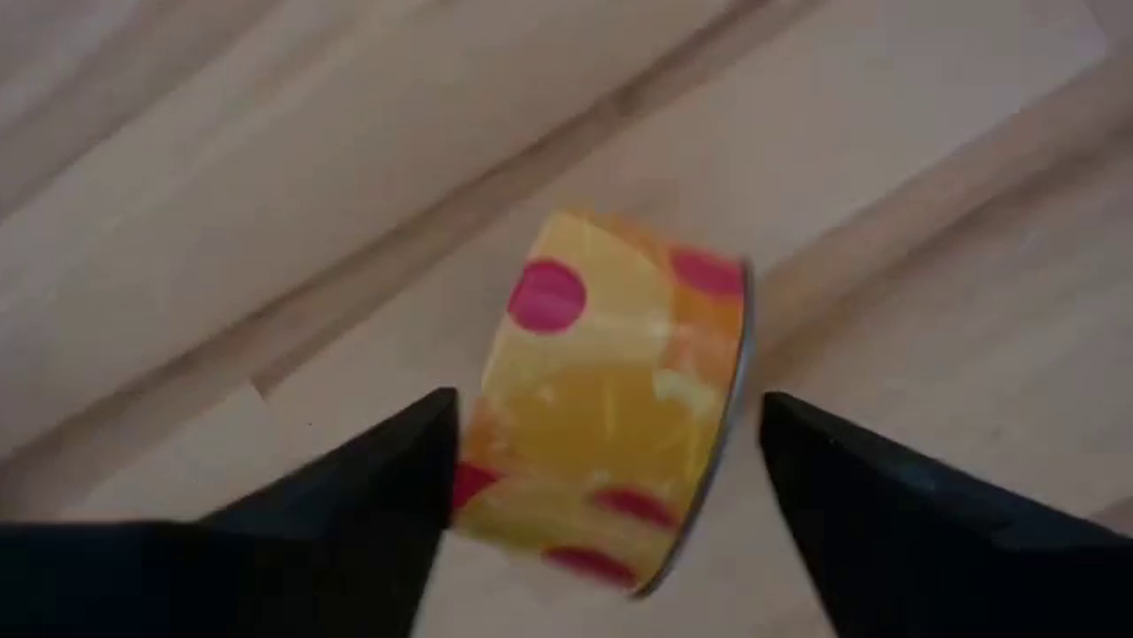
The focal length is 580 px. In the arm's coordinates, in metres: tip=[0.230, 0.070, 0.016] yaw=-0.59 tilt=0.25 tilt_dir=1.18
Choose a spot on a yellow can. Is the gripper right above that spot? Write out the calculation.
Yellow can: pixel (606, 422)
Going straight down, the gripper lands at: (624, 425)
Error right in the picture ~ -0.004 m
Error up in the picture ~ 0.008 m
Picture right, in the arm's axes = (cos(yaw), sin(yaw)) = (cos(-0.59), sin(-0.59)) = (0.831, -0.556)
Picture up, in the arm's axes = (-sin(yaw), cos(yaw)) = (0.556, 0.831)
Move = error right * picture right + error up * picture up = -0.004 * (0.831, -0.556) + 0.008 * (0.556, 0.831) = (0.001, 0.009) m
Target = tip + move = (0.230, 0.070) + (0.001, 0.009) = (0.231, 0.079) m
Distance to move = sqrt(0.001**2 + 0.009**2) = 0.009 m
Lined up (within 0.02 m)? 0.009 < 0.02, so yes
